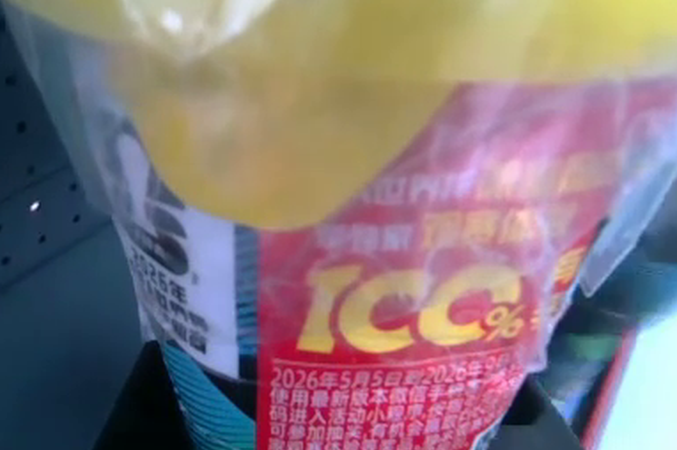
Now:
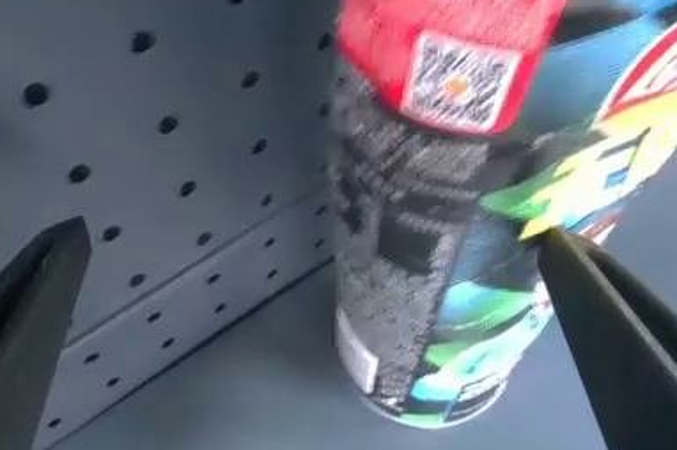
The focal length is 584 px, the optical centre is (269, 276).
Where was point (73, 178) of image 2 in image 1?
out of view
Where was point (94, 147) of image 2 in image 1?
out of view
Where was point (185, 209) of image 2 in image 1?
out of view
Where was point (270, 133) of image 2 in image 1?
out of view
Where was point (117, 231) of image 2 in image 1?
out of view
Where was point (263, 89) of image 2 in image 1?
out of view
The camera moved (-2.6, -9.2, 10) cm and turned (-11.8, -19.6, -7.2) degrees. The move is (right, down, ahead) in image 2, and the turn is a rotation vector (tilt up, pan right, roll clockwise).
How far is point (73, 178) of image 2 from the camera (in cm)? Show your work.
Match in image 1: out of view, so can't triangulate
Depth ≈ 14.9 cm
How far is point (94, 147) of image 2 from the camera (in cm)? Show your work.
Match in image 1: out of view, so can't triangulate
Depth ≈ 14.3 cm
